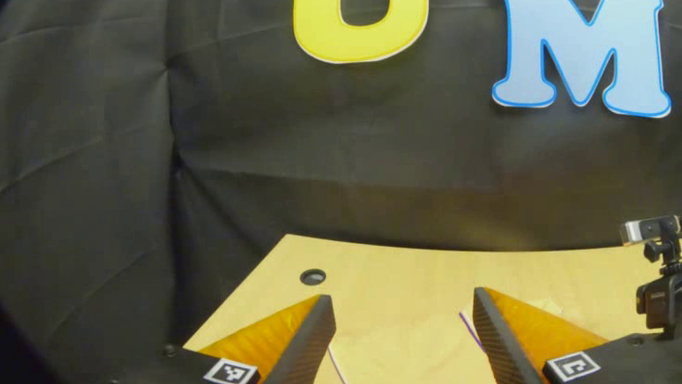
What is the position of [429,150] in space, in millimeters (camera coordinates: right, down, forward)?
(180, -95, 581)

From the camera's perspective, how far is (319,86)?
622mm

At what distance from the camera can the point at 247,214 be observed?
33.71 inches

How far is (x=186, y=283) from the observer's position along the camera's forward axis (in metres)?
0.94

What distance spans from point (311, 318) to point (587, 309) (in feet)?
1.80

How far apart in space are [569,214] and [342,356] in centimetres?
56.3

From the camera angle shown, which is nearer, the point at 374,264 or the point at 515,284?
the point at 515,284

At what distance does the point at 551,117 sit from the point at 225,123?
0.78 metres

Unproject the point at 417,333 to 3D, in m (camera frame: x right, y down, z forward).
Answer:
(0.116, 0.277, 0.441)

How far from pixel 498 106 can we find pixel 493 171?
0.496 feet

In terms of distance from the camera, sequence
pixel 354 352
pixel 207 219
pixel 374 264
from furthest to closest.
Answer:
1. pixel 207 219
2. pixel 374 264
3. pixel 354 352

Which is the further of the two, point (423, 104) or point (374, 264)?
point (374, 264)

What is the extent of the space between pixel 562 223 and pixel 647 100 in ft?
1.21

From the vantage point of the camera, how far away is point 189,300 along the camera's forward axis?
3.105ft

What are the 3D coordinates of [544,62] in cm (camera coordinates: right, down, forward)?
(37.4, -27.4, 40.9)

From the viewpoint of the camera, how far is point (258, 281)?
24.63 inches

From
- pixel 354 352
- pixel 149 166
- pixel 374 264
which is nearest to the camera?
pixel 354 352

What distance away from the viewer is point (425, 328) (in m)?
0.45

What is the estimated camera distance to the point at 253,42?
644 mm

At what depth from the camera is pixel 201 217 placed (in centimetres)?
94.1

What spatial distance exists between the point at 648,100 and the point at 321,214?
2.711 ft

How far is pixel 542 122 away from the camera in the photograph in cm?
45.9

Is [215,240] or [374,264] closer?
[374,264]
